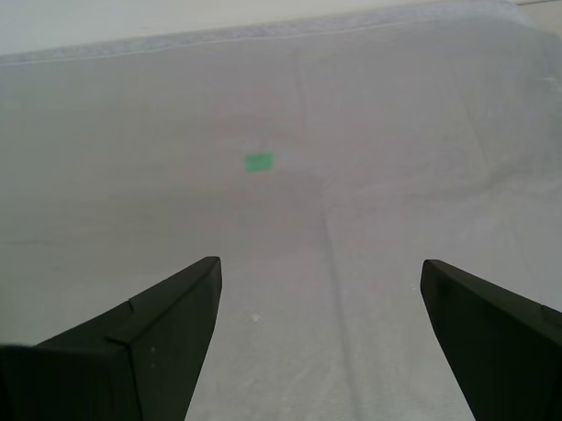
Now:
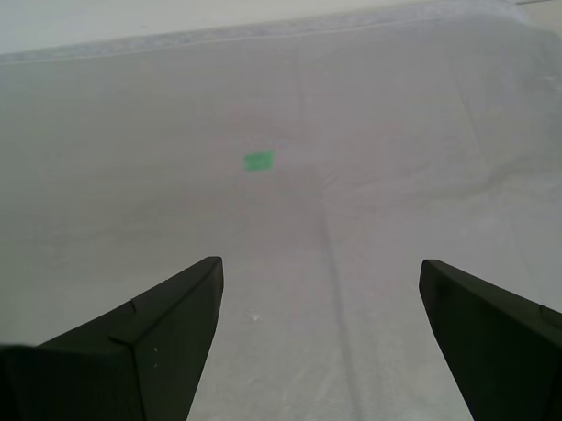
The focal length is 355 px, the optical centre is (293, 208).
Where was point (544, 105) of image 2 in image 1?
[544, 107]
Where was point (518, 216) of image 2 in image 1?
[518, 217]
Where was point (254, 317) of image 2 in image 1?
[254, 318]
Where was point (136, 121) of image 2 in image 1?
[137, 122]
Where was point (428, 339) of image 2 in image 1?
[428, 340]
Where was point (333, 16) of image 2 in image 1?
[334, 17]
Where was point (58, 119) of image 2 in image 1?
[59, 120]
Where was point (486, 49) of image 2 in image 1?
[486, 50]
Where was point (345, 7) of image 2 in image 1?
[346, 8]
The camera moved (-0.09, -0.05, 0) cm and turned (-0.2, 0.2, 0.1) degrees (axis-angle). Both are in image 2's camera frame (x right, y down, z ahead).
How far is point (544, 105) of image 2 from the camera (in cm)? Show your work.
Same point in image 1: (544, 107)
Lens distortion: small
With the camera's turn undone = (544, 107) rotated by (0.2, -0.2, -0.1) degrees = (542, 105)
Disparity in x = 542 - 544 = -2 px, too small to triangulate
Depth by eye ≈ 37.7 cm
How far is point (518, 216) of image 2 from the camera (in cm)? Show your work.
Same point in image 1: (518, 217)
Lens distortion: small
With the camera's turn undone = (518, 217) rotated by (0.2, -0.2, -0.1) degrees = (516, 215)
Disparity in x = 516 - 518 = -2 px, too small to triangulate
Depth by eye ≈ 32.8 cm
